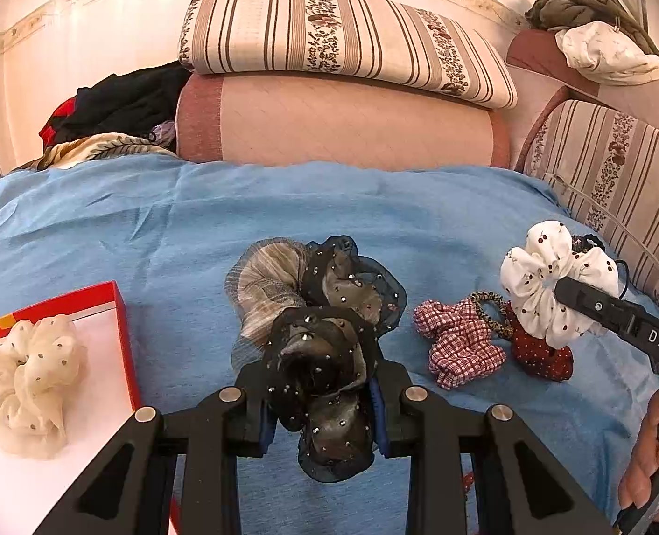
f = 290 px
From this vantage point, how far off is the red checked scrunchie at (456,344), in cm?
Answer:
19.3cm
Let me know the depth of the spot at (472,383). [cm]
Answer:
19.8cm
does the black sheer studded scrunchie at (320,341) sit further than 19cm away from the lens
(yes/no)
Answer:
no
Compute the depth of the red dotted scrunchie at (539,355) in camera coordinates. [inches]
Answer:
7.4in
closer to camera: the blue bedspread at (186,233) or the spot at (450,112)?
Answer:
the blue bedspread at (186,233)
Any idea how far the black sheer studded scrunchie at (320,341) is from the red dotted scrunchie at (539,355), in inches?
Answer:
8.6in
